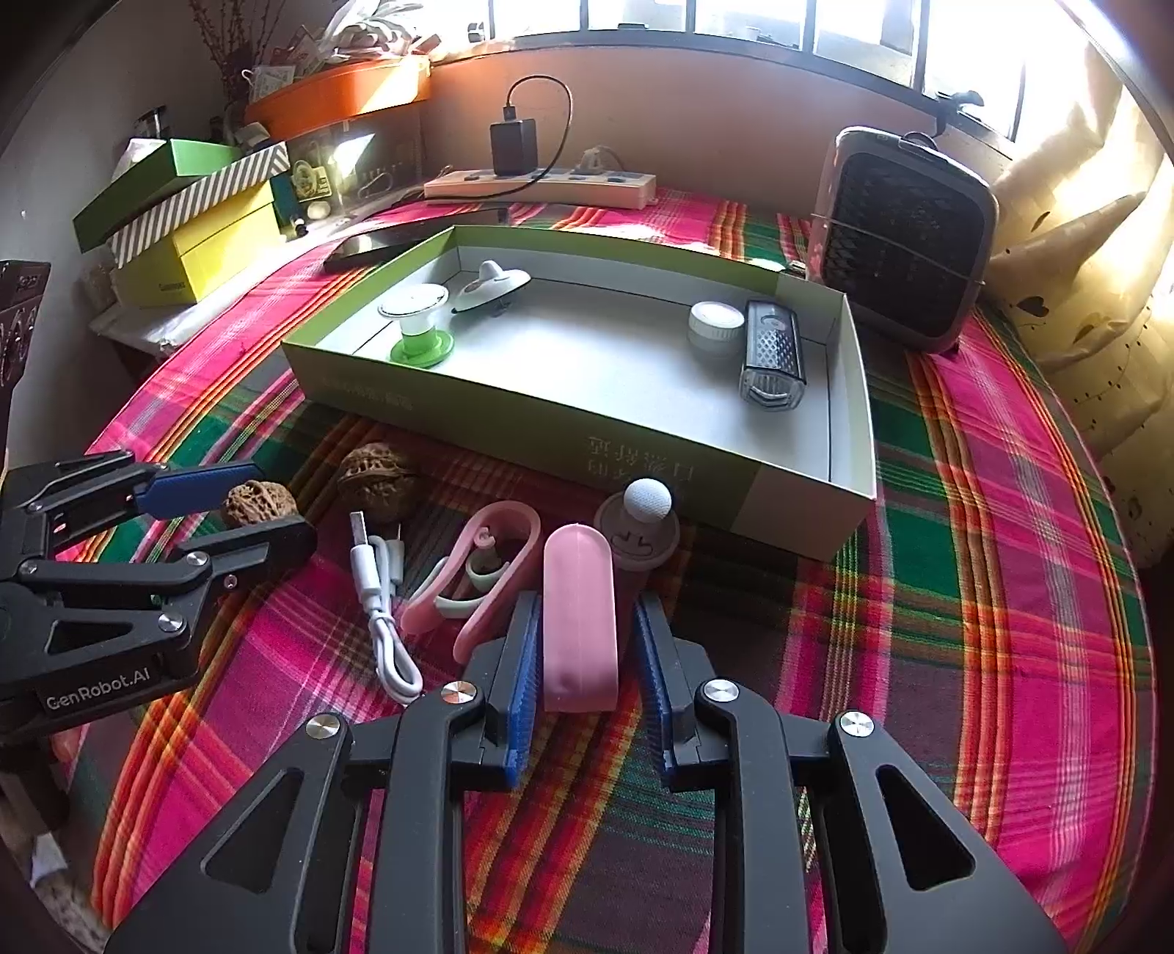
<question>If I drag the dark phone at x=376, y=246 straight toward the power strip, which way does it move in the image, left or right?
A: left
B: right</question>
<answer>B</answer>
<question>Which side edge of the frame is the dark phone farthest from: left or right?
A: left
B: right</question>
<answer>B</answer>
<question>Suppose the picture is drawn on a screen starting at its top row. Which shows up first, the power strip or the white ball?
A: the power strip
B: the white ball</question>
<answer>A</answer>
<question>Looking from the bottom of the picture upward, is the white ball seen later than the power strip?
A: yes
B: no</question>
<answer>B</answer>
